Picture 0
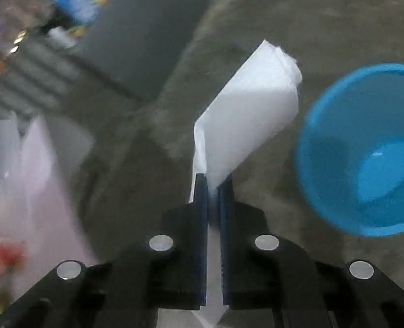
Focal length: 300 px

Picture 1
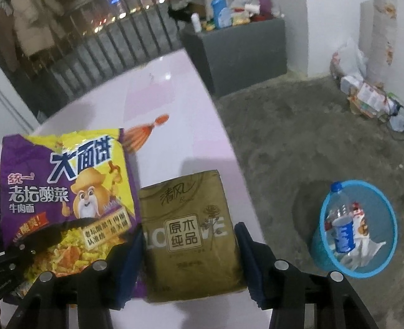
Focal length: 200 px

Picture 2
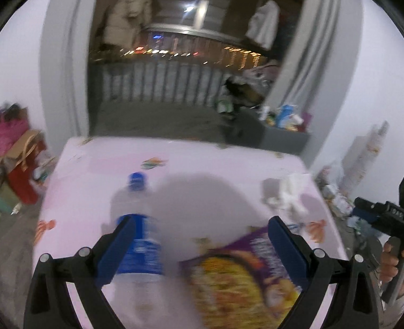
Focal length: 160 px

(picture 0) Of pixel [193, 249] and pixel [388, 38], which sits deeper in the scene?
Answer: Probably pixel [388, 38].
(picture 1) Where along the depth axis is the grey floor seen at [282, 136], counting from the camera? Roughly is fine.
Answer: The grey floor seen at [282, 136] sits about 83 cm away.
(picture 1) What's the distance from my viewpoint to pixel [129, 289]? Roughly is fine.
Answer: Roughly 7 cm from the viewpoint.
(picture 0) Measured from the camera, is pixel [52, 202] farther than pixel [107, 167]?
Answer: No.
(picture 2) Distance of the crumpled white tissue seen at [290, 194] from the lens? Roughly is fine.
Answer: 35 cm.
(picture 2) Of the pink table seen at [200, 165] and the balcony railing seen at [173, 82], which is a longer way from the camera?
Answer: The more distant is the balcony railing.
